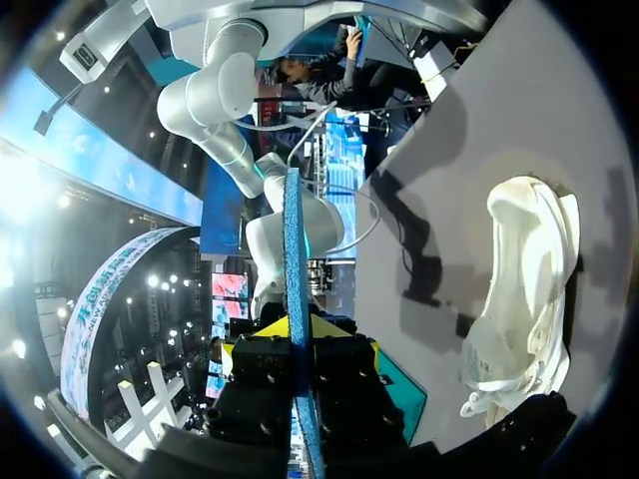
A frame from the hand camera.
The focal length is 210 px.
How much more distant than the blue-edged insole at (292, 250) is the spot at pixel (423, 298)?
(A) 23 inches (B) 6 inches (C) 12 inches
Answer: C
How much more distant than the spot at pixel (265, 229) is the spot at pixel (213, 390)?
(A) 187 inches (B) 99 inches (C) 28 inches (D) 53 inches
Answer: A
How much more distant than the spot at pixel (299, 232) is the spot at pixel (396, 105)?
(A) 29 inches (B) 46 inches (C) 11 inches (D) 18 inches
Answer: B
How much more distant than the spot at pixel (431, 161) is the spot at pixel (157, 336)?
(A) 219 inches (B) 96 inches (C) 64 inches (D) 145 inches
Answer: D
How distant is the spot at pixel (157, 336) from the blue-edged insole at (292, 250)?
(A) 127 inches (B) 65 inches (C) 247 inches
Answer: C
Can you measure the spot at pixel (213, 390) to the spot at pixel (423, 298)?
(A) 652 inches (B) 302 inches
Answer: B
